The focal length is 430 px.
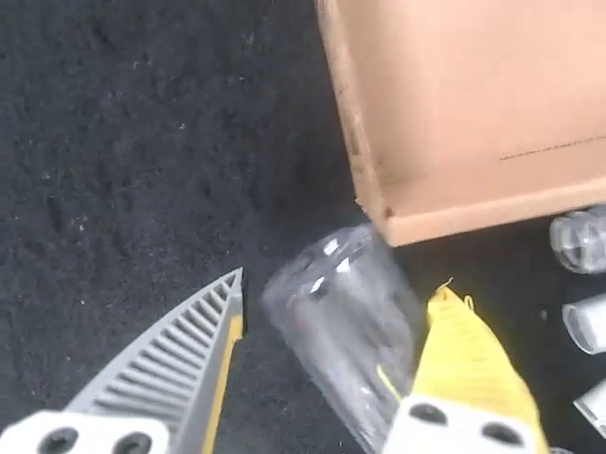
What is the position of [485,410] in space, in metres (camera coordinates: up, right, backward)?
(-0.035, 0.036, -0.080)

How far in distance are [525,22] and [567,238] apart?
7.4 cm

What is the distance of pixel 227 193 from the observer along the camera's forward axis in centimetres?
15.8

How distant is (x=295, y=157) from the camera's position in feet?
0.510

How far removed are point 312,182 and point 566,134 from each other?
8.7 centimetres

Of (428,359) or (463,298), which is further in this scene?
(463,298)

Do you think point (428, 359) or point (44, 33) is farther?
point (44, 33)

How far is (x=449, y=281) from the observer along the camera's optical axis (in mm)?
159

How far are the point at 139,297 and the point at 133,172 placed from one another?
0.048 metres

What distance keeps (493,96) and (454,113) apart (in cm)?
1.4

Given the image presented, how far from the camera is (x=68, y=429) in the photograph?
0.072m

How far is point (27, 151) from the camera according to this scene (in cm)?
15.9

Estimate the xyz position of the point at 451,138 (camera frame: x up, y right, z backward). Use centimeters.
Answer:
(2.8, 5.5, -14.8)

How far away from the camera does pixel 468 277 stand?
15.8cm

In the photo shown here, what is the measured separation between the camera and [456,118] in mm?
148

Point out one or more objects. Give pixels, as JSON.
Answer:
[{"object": "uncapped clear bottle", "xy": [346, 331]}]

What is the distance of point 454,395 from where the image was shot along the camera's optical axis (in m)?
0.084
